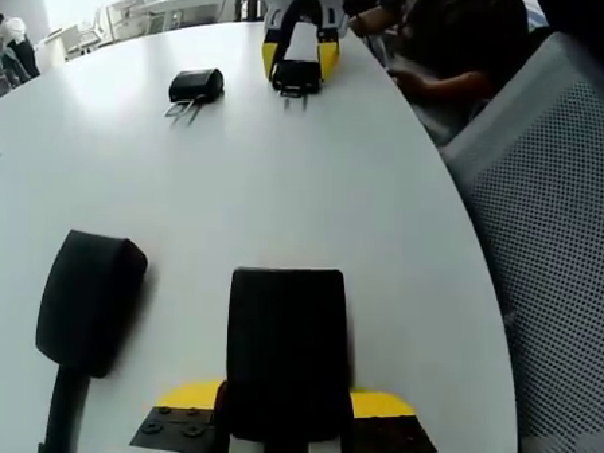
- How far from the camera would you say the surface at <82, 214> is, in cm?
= 15.9
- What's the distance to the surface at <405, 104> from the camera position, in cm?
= 27.5
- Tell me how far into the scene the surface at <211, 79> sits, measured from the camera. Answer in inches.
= 9.4
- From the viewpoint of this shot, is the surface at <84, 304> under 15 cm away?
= Yes.
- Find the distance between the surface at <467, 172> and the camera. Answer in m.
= 0.213
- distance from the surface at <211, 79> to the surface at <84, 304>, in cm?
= 22.7
